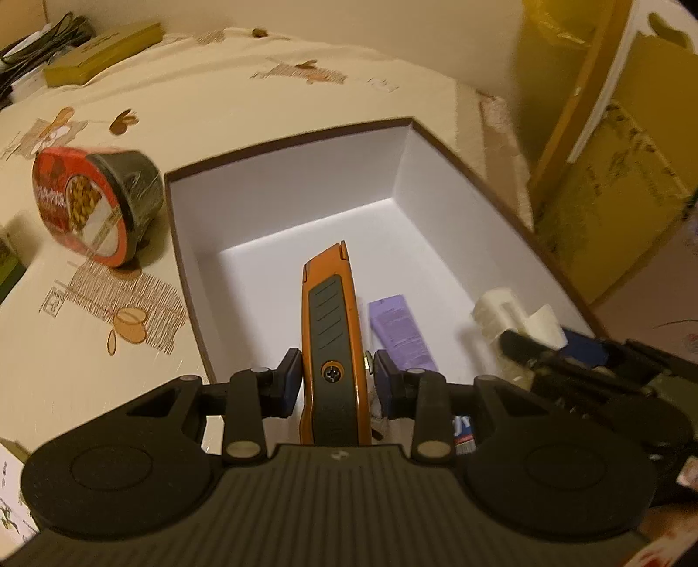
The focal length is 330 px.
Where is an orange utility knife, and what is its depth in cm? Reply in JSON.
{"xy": [333, 323], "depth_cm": 15.1}
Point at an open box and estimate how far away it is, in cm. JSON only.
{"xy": [279, 188], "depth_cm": 30.0}
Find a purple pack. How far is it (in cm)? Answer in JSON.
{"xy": [402, 332], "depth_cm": 27.9}
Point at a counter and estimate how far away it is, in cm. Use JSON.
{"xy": [218, 96], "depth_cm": 52.5}
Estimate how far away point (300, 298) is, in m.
0.31
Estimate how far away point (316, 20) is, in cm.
67.4
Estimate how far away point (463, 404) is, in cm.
9.3
